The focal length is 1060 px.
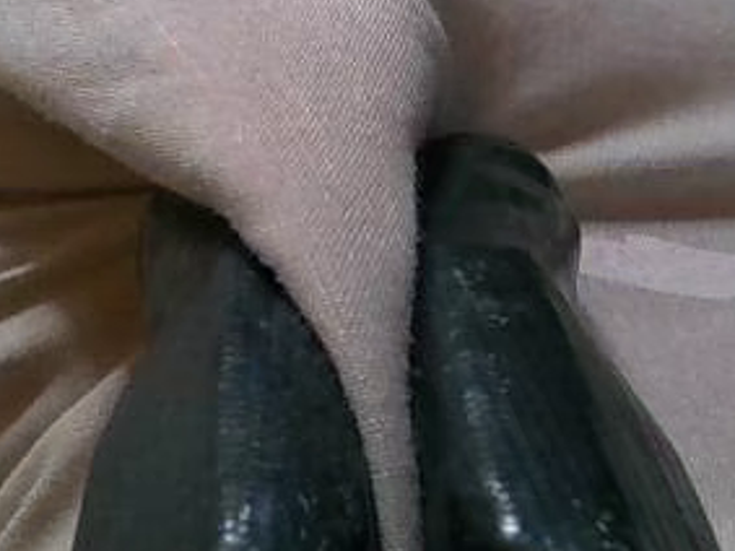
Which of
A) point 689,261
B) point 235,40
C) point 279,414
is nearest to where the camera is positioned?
point 279,414

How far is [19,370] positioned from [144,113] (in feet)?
0.18

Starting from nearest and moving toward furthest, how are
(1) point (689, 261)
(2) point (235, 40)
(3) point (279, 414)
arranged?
(3) point (279, 414) < (2) point (235, 40) < (1) point (689, 261)

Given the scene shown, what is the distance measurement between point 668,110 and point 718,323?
0.076 feet

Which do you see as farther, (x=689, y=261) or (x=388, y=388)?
(x=689, y=261)

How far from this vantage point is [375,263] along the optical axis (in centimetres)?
6.6

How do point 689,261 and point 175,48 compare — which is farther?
point 689,261

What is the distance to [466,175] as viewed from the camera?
72 mm

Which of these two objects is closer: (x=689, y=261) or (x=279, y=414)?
(x=279, y=414)

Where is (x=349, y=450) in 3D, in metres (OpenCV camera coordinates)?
(-0.001, 0.010, 0.060)

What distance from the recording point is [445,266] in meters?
0.07

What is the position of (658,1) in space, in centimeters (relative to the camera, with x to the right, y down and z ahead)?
(3.1, -2.9, 11.2)

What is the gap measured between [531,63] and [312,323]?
0.05m

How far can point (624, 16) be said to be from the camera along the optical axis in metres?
0.11

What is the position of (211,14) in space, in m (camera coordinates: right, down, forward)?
(-0.013, -0.021, 0.082)

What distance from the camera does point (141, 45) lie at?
8.2 cm

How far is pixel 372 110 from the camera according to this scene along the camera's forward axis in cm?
7.3

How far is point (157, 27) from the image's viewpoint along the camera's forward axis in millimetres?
83

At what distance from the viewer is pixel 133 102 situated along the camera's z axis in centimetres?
7.7

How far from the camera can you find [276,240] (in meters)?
0.07

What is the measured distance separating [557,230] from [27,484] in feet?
0.21
